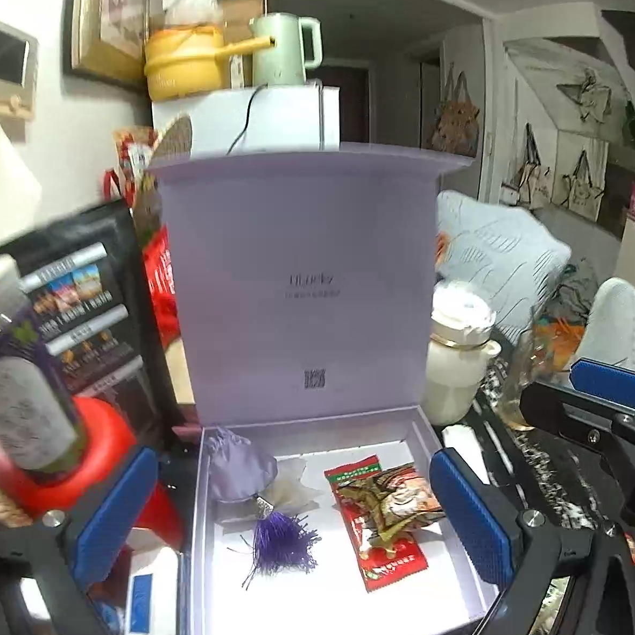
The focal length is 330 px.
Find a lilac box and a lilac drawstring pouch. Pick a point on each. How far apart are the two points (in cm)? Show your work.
Lilac box: pixel (310, 302), depth ≈ 26.1 cm
Lilac drawstring pouch: pixel (238, 470), depth ≈ 25.4 cm
Difference in the image plane ≈ 14.7 cm
Depth difference = 26.1 - 25.4 = 0.7 cm
Distance = √(difference in the image plane² + depth difference²) = √(14.7² + 0.7²) = 14.7 cm
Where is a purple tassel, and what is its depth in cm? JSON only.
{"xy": [281, 543], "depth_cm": 23.3}
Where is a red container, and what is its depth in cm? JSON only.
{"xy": [114, 435], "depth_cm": 18.3}
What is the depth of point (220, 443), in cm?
28.2
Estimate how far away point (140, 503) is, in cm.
9.2
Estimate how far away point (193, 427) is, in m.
0.334
